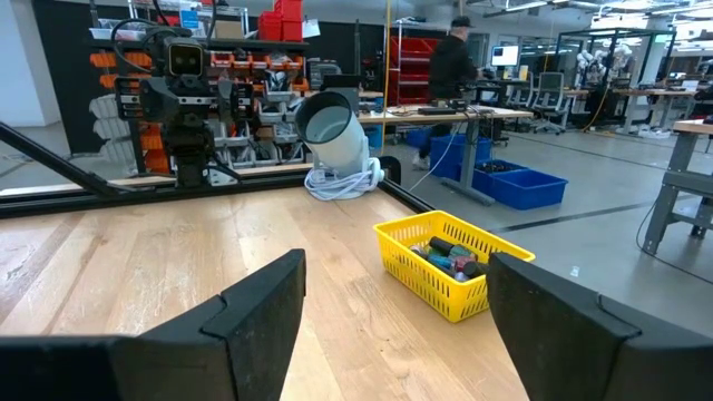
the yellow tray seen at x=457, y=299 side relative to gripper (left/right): right
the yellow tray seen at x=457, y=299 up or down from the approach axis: down
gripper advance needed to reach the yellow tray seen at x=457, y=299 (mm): 193
